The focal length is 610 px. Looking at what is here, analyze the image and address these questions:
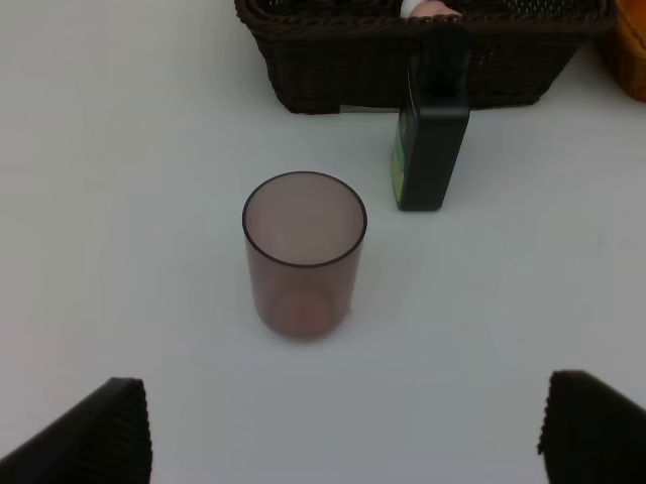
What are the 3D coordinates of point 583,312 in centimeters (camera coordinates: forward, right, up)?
(42.9, 17.7, -4.7)

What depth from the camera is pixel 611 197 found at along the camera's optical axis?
1.639 ft

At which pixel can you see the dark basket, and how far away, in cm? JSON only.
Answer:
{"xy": [333, 61], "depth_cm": 48.1}

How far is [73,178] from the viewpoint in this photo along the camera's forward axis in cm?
48.3

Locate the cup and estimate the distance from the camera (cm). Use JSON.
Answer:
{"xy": [304, 252], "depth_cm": 41.1}

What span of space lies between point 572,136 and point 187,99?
343mm

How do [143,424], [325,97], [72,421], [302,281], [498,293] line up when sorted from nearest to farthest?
[72,421] → [143,424] → [302,281] → [498,293] → [325,97]

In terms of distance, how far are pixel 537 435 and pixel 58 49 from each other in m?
0.531

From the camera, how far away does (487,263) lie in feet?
1.481

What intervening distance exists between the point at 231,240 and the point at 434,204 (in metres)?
0.156

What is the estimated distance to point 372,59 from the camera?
0.481 metres

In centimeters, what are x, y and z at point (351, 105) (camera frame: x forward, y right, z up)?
(53.6, 2.0, 12.2)

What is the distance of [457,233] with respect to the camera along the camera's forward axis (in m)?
0.468

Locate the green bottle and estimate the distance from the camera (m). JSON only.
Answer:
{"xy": [432, 140], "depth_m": 0.405}

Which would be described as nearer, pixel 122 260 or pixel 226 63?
pixel 122 260

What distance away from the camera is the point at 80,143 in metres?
0.509

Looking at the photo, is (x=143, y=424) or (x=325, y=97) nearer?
(x=143, y=424)

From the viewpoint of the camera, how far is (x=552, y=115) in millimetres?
561

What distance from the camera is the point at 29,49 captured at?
584mm

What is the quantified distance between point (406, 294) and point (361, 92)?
188 millimetres
